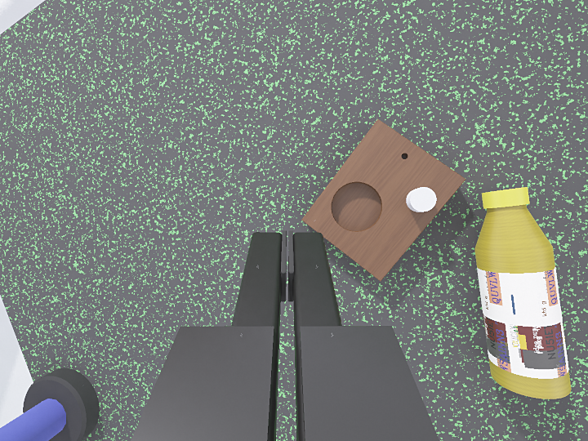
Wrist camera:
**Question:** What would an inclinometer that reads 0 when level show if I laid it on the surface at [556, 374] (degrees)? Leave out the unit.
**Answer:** 16

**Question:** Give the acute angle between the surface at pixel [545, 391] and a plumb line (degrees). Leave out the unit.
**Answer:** 86

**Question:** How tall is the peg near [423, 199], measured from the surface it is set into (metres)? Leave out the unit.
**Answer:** 0.016

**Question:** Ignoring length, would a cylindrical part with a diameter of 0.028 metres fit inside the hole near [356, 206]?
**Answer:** yes

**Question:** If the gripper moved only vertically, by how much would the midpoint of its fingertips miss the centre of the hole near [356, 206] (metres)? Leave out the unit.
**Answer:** 0.037

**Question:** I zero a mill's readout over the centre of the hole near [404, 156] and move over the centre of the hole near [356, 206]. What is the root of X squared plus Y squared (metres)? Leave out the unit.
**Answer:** 0.060

